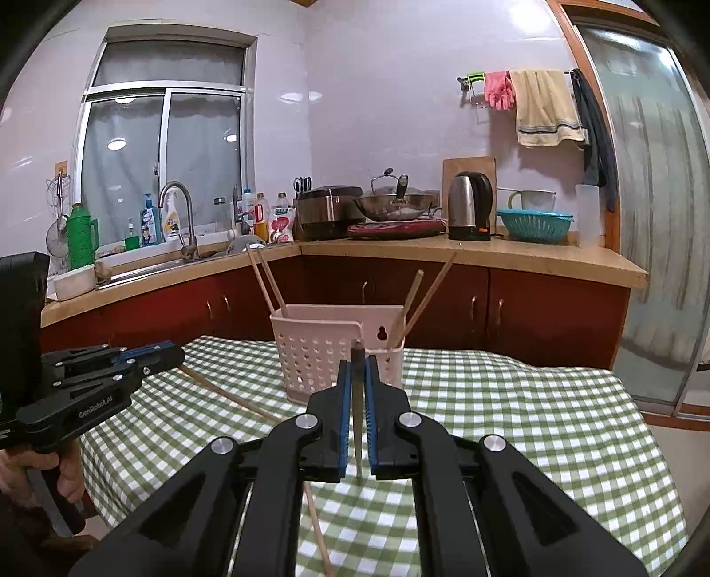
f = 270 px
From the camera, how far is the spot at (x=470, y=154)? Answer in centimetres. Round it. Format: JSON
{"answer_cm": 103}
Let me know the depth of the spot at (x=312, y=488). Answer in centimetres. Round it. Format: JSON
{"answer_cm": 25}
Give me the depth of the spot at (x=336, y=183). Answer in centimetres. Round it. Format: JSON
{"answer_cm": 160}
